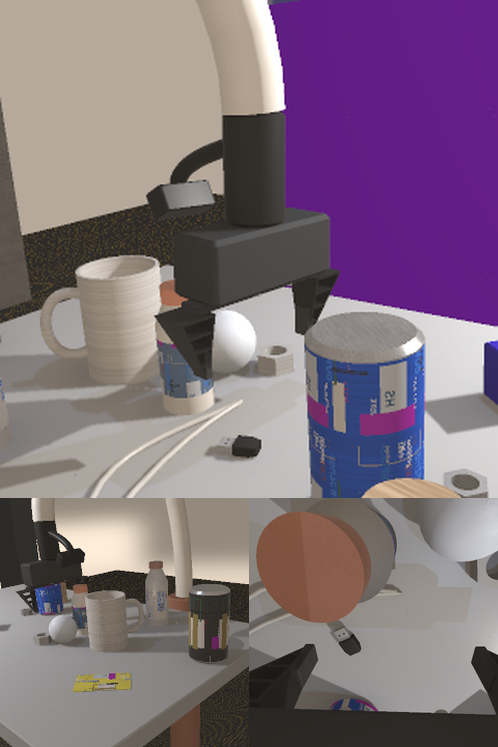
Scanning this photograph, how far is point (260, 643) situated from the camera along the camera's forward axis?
20.5 centimetres

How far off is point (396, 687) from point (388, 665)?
3.3cm

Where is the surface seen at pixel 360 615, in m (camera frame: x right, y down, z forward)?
(-0.012, -0.007, 0.173)

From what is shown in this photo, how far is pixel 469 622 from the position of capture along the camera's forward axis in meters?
0.161

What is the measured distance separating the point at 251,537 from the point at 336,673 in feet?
0.488

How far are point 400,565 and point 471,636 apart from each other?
0.093 m

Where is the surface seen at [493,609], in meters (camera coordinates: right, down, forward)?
(0.104, -0.011, 0.153)

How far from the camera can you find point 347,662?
7.94 inches

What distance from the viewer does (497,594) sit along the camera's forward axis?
14.7 centimetres

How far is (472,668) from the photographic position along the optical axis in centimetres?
18.4

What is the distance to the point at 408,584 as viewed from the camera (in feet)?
0.504

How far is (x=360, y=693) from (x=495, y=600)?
0.173m

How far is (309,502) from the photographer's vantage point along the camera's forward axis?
0.449 ft

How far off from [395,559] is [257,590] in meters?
0.124

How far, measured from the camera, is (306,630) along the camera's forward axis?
0.622ft

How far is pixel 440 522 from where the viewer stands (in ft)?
0.292

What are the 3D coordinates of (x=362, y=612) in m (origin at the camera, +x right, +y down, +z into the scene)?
(-0.010, -0.009, 0.171)
